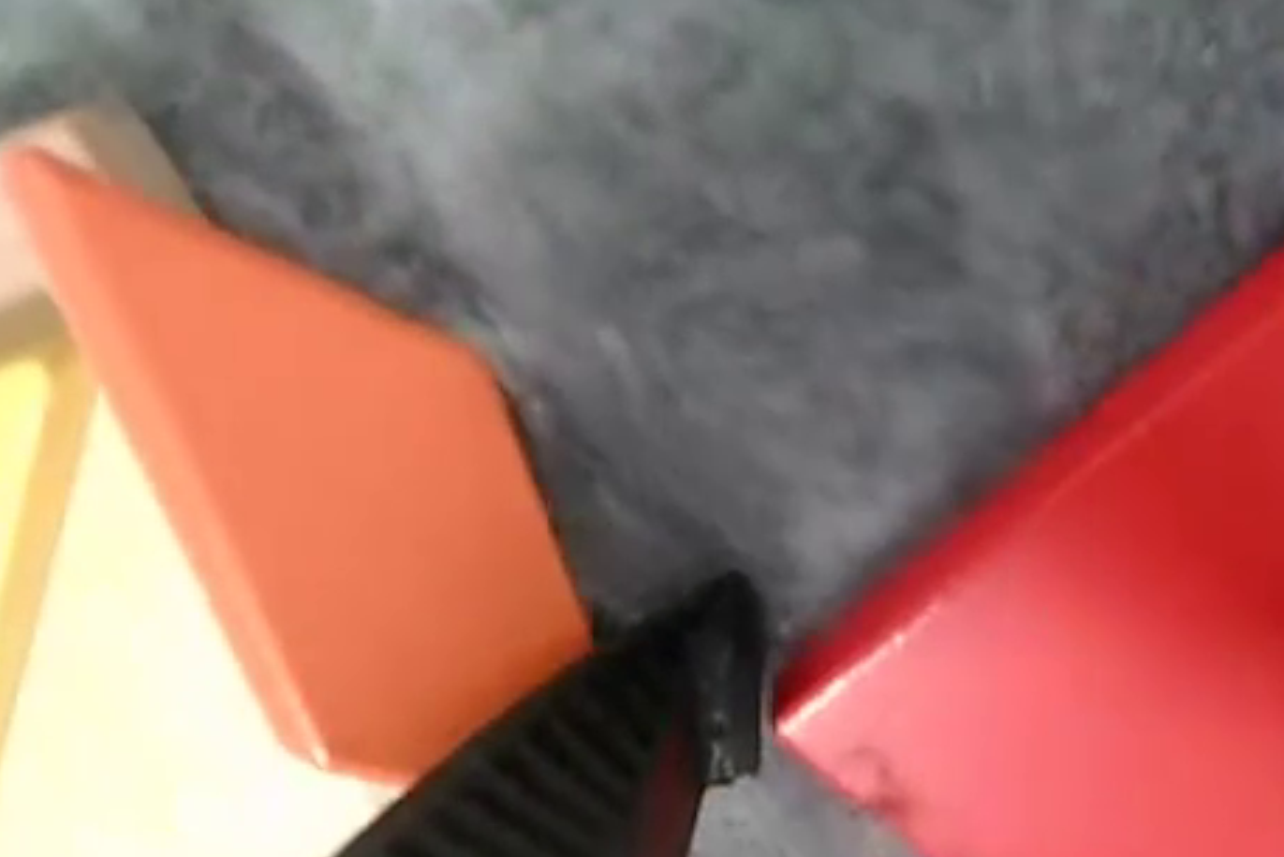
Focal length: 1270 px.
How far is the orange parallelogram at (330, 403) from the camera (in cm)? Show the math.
Physical size ≈ 2.5 cm
Edges: (155, 492), (451, 342)
Size in pixels = √((451 − 155)² + (492 − 342)²) = 332 px
Distance from the camera = focal length × physical size / size in pixels = 1270 × 2.5 / 332 = 9.6 cm
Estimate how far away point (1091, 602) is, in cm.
11.3
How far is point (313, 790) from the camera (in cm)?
13.1
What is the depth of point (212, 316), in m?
0.09
